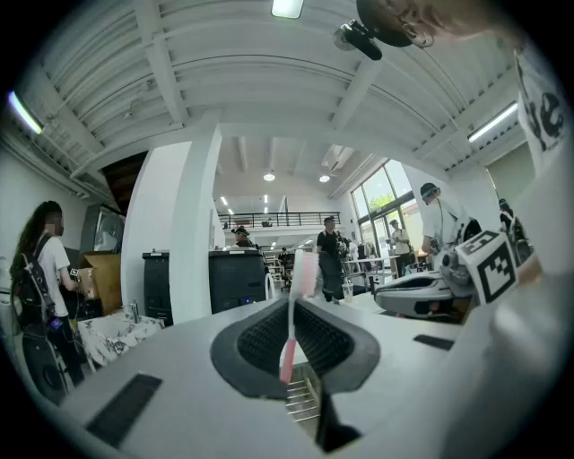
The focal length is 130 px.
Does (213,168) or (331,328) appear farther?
(213,168)

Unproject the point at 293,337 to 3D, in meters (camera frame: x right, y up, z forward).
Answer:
(0.003, -0.093, 0.097)

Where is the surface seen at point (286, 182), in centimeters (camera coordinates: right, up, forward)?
(-13.3, 196.2, 550.9)

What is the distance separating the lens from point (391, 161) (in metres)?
4.029

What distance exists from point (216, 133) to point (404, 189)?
536.5 cm

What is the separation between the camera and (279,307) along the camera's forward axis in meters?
0.089

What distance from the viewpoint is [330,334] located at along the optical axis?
6.2 centimetres

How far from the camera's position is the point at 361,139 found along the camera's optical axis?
147.7 cm

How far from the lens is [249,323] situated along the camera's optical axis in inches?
2.48

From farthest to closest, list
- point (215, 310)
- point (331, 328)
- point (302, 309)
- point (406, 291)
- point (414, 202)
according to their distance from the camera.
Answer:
point (414, 202) → point (215, 310) → point (406, 291) → point (302, 309) → point (331, 328)

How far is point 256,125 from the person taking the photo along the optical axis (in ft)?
3.954

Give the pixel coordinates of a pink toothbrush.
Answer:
[290,348]

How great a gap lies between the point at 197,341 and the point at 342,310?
0.083 meters

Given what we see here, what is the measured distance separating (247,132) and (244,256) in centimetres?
132.8

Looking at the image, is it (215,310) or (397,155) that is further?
(397,155)

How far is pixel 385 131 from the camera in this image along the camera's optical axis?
5.060 feet

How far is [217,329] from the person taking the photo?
55 millimetres

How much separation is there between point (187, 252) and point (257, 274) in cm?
64.3
